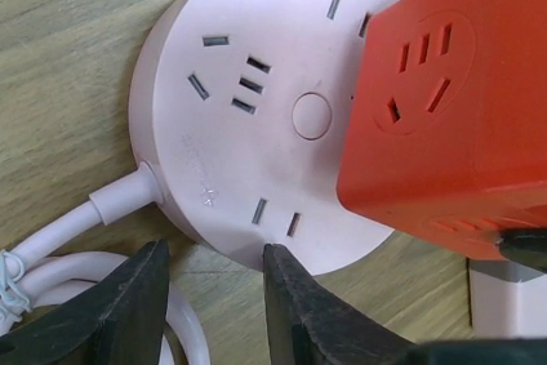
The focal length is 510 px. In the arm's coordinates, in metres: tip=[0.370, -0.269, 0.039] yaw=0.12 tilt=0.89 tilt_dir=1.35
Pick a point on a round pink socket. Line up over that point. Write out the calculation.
Round pink socket: pixel (244, 125)
Going straight down, the gripper lands at: (214, 251)
Offset right in the picture ~ 0.006 m
Offset up in the picture ~ 0.036 m
Picture right, in the arm's axes = (cos(yaw), sin(yaw)) = (cos(0.12), sin(0.12)) = (0.993, 0.120)
Picture up, in the arm's axes = (-sin(yaw), cos(yaw)) = (-0.120, 0.993)
Move = offset right * picture right + offset up * picture up = 0.006 * (0.993, 0.120) + 0.036 * (-0.120, 0.993) = (0.002, 0.036) m
Target = tip + move = (0.370, -0.269) + (0.002, 0.036) = (0.372, -0.233) m
Distance to move = sqrt(0.002**2 + 0.036**2) = 0.036 m
Lined up to begin with (within 0.02 m)? 0.036 >= 0.02, so no
